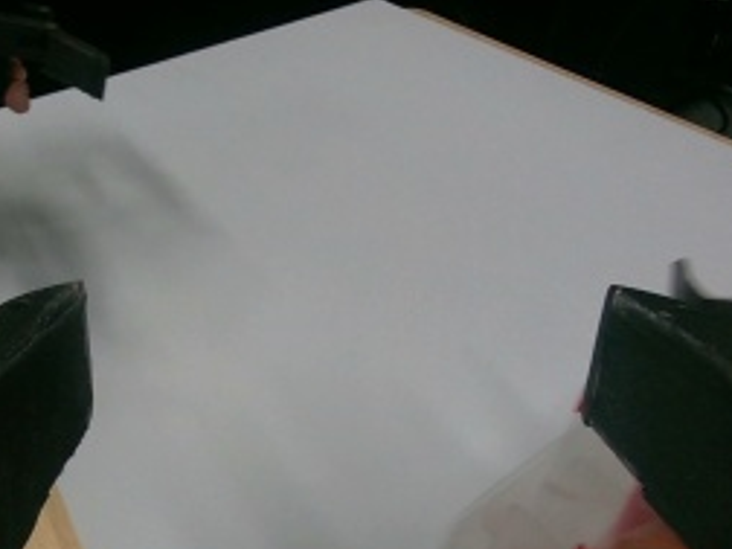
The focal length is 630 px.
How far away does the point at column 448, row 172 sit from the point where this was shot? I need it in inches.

Approx. 18.2 inches

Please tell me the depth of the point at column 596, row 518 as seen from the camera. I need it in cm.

Approx. 21.2 centimetres

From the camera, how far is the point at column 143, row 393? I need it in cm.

Approx. 30.8 centimetres

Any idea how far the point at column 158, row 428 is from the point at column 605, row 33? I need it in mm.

Approx. 1611 millimetres

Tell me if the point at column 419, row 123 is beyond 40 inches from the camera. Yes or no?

No

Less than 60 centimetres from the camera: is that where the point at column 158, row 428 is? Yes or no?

Yes

